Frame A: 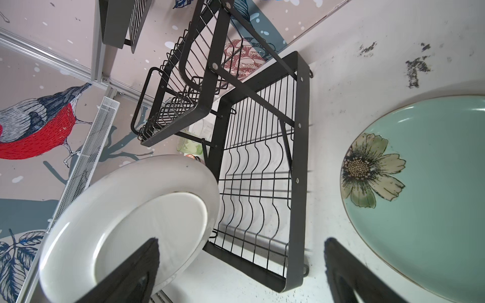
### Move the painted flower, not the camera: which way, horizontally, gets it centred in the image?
left

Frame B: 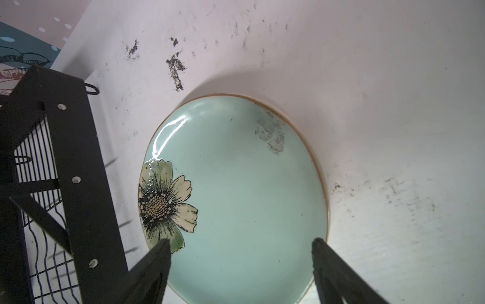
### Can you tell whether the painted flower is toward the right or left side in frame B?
left

